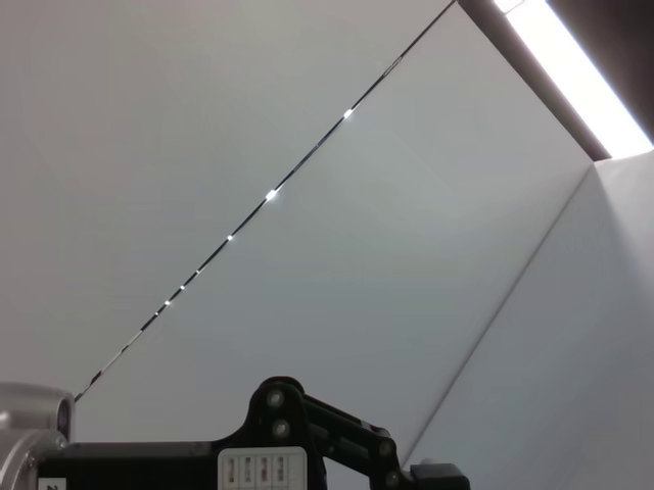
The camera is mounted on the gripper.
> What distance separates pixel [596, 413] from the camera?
Roughly 66.1 cm from the viewpoint.
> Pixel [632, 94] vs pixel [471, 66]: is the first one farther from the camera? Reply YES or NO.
YES.
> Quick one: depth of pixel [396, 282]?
About 85.1 cm.
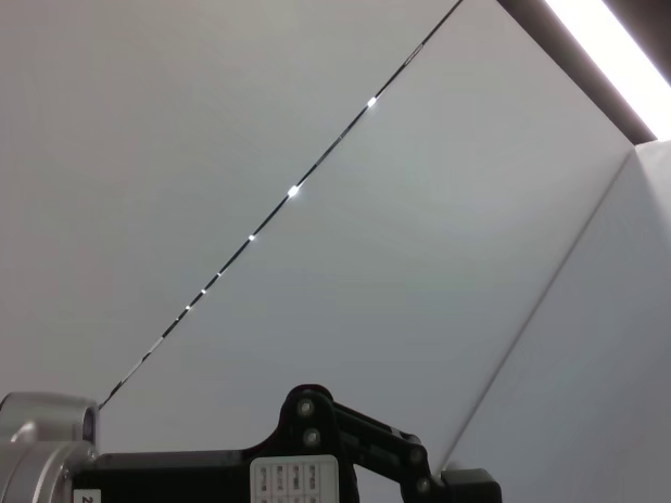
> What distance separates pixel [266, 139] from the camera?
Roughly 80.5 cm from the viewpoint.
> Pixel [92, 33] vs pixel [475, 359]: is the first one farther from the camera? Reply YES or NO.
NO.
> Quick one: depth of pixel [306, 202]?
About 81.5 cm.
